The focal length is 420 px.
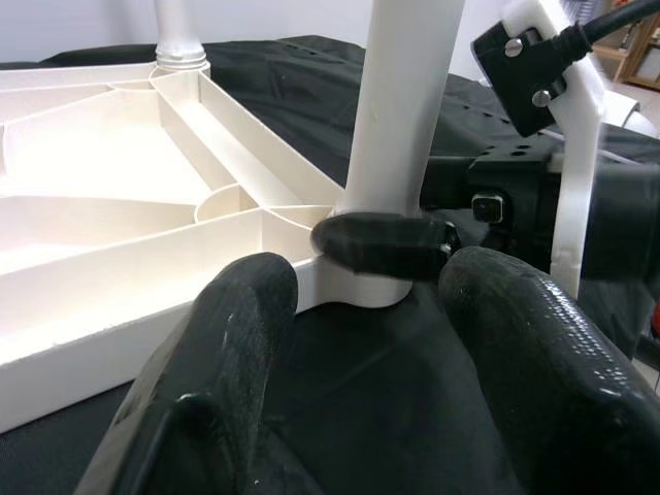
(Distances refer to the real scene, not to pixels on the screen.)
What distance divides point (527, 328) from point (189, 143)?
0.935 ft

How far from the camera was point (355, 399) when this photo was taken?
0.519 feet

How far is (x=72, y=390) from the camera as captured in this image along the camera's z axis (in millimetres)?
142

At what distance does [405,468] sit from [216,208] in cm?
15.2

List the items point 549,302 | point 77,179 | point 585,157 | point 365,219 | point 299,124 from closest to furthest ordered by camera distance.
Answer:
point 549,302
point 585,157
point 365,219
point 77,179
point 299,124

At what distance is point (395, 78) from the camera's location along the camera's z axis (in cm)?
15.1

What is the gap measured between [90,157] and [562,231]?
29.1cm

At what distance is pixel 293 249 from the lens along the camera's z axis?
0.20 metres

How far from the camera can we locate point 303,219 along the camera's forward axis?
208 mm

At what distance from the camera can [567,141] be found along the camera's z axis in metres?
0.13

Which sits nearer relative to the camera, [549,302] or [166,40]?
[549,302]

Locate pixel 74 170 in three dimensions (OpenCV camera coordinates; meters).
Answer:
(-0.166, -0.050, 0.270)

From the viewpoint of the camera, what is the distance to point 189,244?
0.18 m

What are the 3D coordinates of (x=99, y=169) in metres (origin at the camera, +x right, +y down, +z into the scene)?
(-0.154, -0.051, 0.277)

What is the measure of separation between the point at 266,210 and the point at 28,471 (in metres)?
0.13

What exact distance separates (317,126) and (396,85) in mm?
246

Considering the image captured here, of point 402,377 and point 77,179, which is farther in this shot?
point 77,179

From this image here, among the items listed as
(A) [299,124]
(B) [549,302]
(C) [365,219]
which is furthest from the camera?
(A) [299,124]

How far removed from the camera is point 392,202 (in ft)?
0.58

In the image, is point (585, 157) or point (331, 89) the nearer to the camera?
point (585, 157)

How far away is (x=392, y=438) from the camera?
5.75 inches

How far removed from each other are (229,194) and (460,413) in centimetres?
15.5

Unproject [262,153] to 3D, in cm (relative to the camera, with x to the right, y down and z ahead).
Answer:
(-5.0, -6.7, 30.1)
